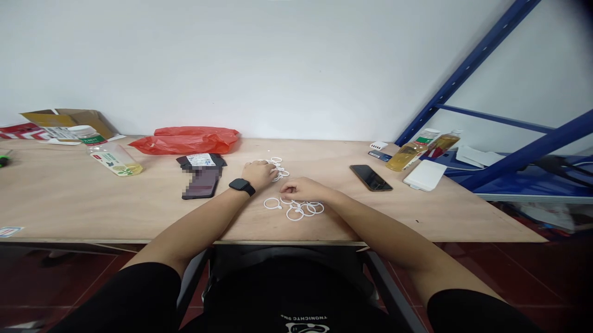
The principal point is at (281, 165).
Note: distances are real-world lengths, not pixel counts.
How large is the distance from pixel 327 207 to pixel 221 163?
41.4 cm

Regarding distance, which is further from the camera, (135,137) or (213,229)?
(135,137)

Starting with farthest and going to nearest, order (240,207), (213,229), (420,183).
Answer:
1. (420,183)
2. (240,207)
3. (213,229)

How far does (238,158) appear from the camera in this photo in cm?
58.1

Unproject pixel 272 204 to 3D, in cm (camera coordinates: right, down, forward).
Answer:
(-2.3, 13.9, 38.6)

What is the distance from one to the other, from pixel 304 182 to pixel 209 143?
435 mm

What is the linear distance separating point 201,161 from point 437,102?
99.2cm

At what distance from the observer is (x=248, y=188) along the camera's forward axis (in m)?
0.359

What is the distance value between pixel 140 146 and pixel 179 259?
0.592 metres

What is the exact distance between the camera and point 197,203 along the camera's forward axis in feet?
1.277

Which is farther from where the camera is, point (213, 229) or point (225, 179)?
point (225, 179)

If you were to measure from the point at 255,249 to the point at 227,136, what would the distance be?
54.8cm

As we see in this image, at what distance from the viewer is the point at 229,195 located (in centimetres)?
32.9

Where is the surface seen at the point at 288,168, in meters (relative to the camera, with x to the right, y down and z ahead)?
(0.030, 0.014, 0.540)

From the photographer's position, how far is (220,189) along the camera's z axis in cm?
43.7

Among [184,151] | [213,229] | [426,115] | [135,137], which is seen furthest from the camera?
[135,137]

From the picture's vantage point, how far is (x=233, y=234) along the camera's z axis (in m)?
0.317

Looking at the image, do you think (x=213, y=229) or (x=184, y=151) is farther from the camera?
(x=184, y=151)

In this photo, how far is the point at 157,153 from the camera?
580 mm

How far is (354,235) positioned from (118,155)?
27.85 inches

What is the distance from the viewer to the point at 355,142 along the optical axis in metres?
0.751

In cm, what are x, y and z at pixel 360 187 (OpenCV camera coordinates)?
(26.0, 9.6, 46.8)

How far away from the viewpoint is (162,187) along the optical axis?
440mm
